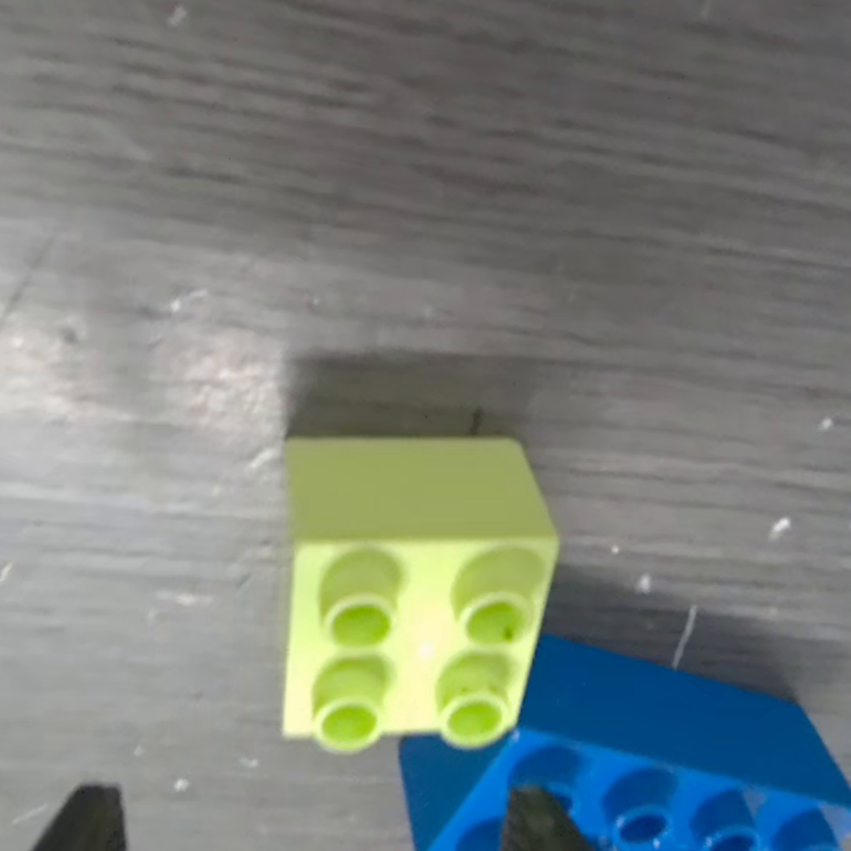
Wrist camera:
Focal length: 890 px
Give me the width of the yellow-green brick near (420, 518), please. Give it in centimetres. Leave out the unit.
3.0
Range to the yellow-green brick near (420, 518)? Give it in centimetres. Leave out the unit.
10.7
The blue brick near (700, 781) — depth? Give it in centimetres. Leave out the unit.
13.0
